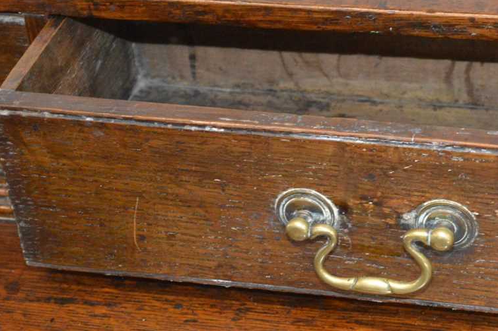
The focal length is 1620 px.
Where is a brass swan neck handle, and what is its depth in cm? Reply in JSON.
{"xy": [420, 225], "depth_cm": 72.8}
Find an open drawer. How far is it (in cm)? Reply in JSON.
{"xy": [406, 167], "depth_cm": 71.2}
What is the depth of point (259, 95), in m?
0.93
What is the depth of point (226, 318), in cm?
78.2
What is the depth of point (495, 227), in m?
0.72
